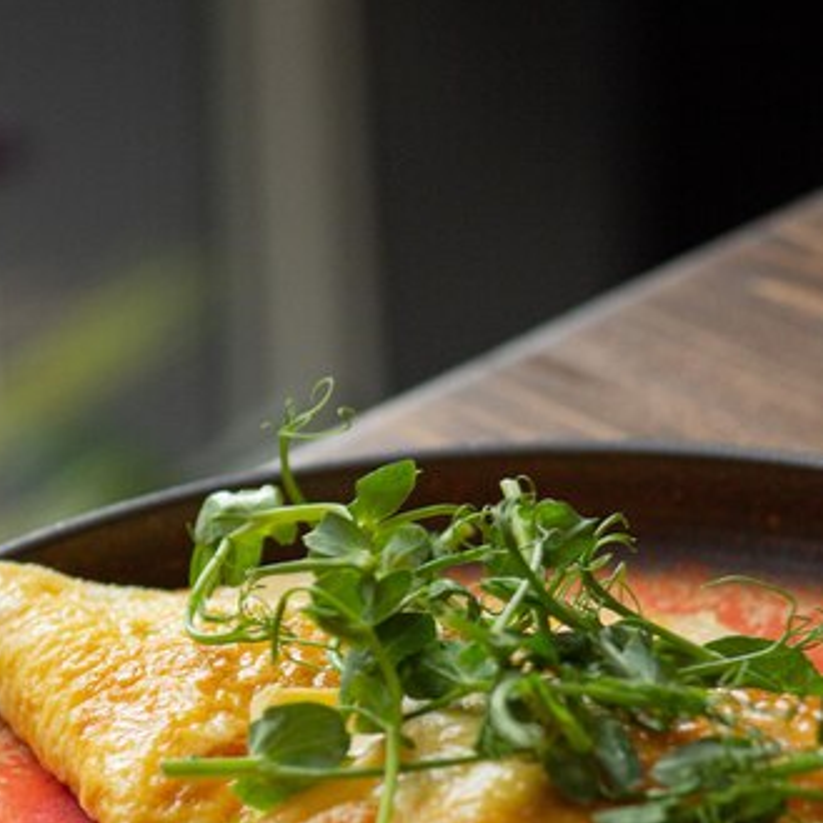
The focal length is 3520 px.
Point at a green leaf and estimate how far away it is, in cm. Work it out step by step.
Location: (301, 736)
Edge pixels: (248, 734), (348, 739)
Span in pixels = sqrt((348 - 248)**2 + (739 - 734)**2) = 100 px
True span ~ 2.1 cm
Distance = focal length * true span / span in pixels = 3520 * 2.1 / 100 = 73.9 cm
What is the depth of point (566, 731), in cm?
72.2
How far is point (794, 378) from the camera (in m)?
1.040
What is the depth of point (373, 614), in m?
0.747
